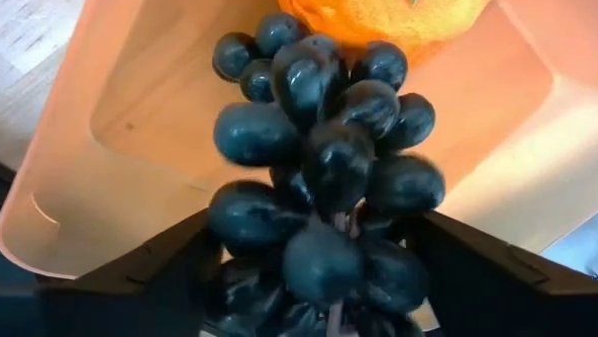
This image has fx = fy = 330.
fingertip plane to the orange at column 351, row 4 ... 1.2 cm.
